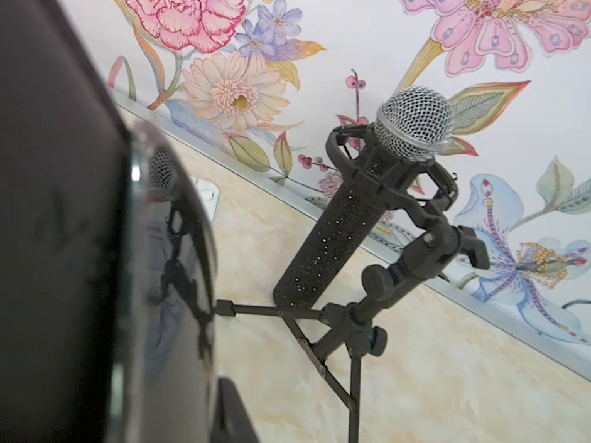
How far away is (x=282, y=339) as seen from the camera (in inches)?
17.11

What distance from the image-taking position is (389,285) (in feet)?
1.027

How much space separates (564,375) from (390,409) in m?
0.225

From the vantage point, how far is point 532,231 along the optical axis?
20.91 inches

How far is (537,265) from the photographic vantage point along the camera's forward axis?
0.557m

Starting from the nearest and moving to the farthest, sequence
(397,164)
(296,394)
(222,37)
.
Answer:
1. (397,164)
2. (296,394)
3. (222,37)

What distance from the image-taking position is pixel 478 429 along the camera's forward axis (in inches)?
18.79

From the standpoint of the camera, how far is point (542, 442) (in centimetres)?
50.1

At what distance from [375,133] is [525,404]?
32.8 cm

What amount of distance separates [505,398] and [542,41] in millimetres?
319

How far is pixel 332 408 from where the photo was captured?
0.419m

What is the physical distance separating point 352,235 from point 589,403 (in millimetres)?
339

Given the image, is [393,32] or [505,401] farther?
[505,401]

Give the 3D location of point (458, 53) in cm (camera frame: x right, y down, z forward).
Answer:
(14.1, -14.6, 42.9)

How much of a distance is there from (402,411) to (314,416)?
0.293 feet

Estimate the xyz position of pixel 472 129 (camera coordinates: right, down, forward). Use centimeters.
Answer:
(16.4, -8.8, 47.3)

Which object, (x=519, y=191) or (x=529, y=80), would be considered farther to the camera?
(x=519, y=191)

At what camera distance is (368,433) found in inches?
16.66

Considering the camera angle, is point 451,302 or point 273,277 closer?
point 273,277

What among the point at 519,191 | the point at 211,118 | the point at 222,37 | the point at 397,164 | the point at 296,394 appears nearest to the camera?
the point at 397,164

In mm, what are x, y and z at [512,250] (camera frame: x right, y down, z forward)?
(224, 24, 554)

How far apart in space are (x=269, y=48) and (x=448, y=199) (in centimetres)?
24.1

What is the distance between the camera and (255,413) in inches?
15.12
